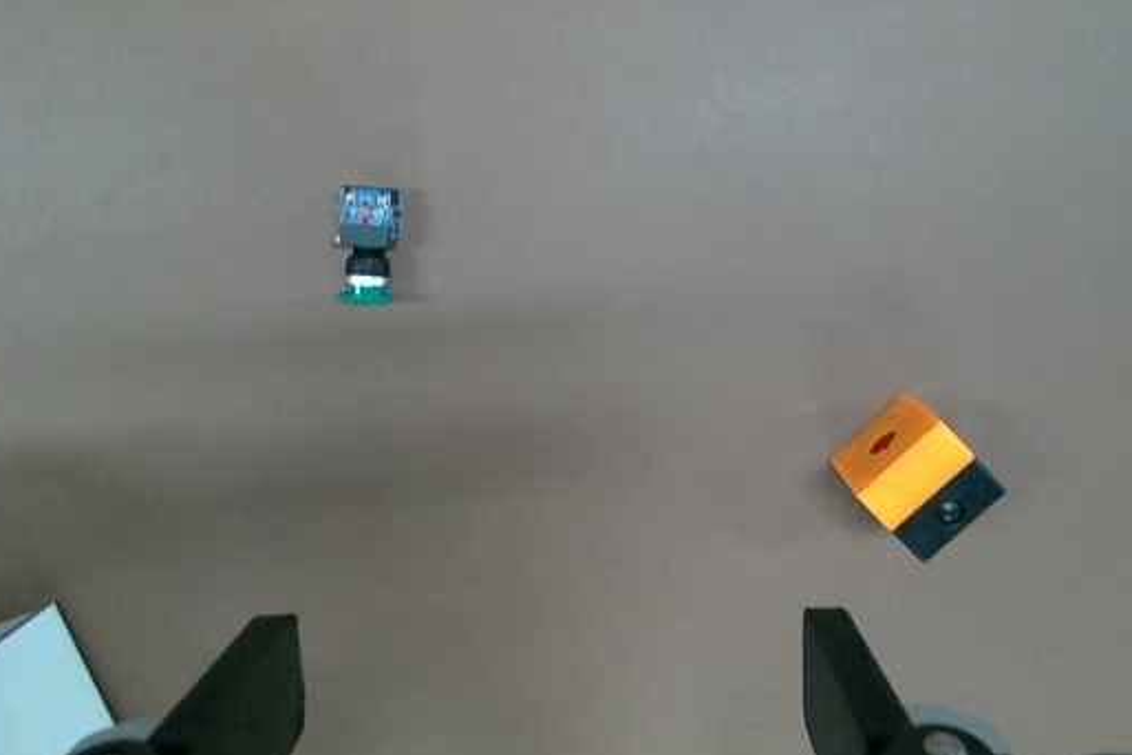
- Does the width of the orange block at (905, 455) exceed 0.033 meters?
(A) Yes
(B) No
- A
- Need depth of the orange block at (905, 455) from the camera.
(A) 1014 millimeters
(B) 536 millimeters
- B
